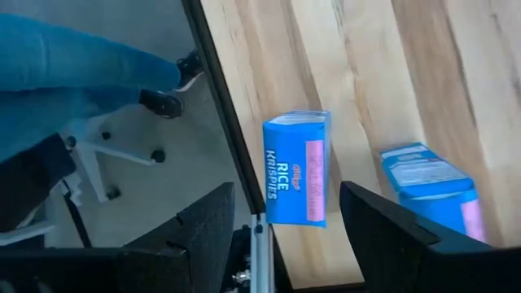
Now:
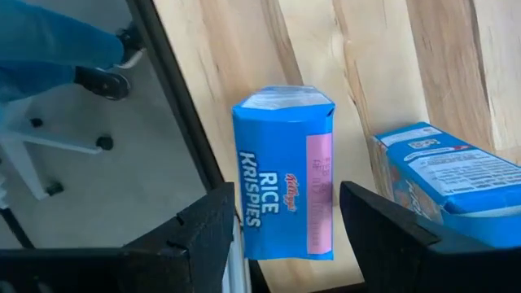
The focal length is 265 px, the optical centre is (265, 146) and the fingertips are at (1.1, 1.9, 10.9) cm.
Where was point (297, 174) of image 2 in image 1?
[300, 165]
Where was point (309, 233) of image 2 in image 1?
[308, 206]
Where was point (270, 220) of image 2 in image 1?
[283, 195]
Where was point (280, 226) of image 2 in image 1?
[289, 199]
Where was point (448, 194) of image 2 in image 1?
[403, 186]
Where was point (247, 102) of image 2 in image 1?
[273, 120]
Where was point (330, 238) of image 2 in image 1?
[323, 210]
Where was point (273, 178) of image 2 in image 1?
[285, 167]
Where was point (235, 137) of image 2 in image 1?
[264, 142]
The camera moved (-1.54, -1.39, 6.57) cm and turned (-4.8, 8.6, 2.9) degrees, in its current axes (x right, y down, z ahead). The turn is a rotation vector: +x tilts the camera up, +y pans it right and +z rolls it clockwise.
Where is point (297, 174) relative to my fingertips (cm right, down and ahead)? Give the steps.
Match in image 1: (300, 165)
Lens distortion: small
Without the rotation = (300, 165) rotated by (4.8, -8.6, -2.9) degrees = (260, 142)
Parallax in x = 260 − 297 = -37 px
Pixels from centre = 260 − 265 = -5 px
Depth = (focal length × move right − pixels from centre × move ahead) ÷ parallax = (265 × (-1.54) − (-5) × 6.57) ÷ (-37) = (-408.1 − (-32.85)) ÷ (-37) = -375.25 ÷ (-37) = 10.1 cm
Right of the camera = (x − centre x) × depth ÷ focal length = (297 − 265) × 10.1 ÷ 265 = 1.2 cm
Down from the camera = (y − centre y) × depth ÷ focal length = (174 − 146) × 10.1 ÷ 265 = 1.1 cm
From the fingertips = (right, down, depth) − fingertips = (1.2, 1.1, 10.1) − (1.1, 1.9, 10.9) = (0.1, -0.8, -0.8) cm
Between the fingers? maybe
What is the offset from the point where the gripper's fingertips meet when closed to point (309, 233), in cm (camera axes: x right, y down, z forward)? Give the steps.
Match in image 1: (308, 206)
Lens distortion: small
Without the rotation = (308, 206) rotated by (4.8, -8.6, -2.9) degrees = (270, 181)
Parallax in y = 181 − 233 = -52 px
Pixels from centre = 181 − 146 = 35 px
Depth = (focal length × move down − pixels from centre × move ahead) ÷ parallax = (265 × (-1.39) − 35 × 6.57) ÷ (-52) = (-368.35 − 229.95) ÷ (-52) = -598.3 ÷ (-52) = 11.5 cm
Right of the camera = (x − centre x) × depth ÷ focal length = (309 − 265) × 11.5 ÷ 265 = 1.9 cm
Down from the camera = (y − centre y) × depth ÷ focal length = (233 − 146) × 11.5 ÷ 265 = 3.8 cm
From the fingertips = (right, down, depth) − fingertips = (1.9, 3.8, 11.5) − (1.1, 1.9, 10.9) = (0.8, 1.9, 0.6) cm
Between the fingers? no
